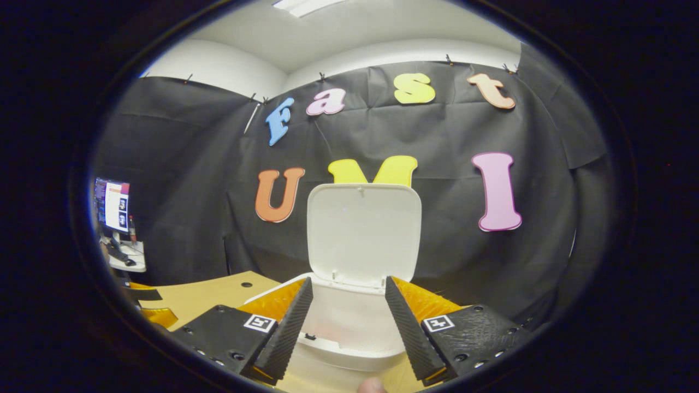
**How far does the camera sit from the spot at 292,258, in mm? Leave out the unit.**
704

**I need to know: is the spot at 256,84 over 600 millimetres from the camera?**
Yes.

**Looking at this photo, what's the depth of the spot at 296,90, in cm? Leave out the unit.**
89.9

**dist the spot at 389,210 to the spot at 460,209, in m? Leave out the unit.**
0.360

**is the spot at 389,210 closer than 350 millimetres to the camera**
Yes.

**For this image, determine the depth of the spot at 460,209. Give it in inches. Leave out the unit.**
18.8

